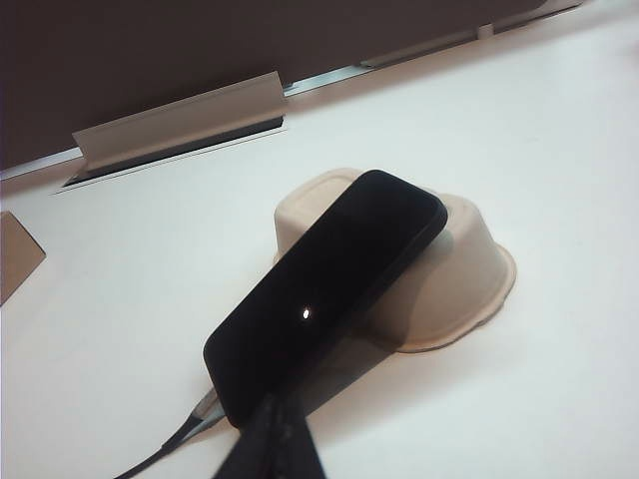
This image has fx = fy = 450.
what is distance of the glossy black phone at column 312, row 299 to the camera
Answer in m. Number only.
=> 0.254
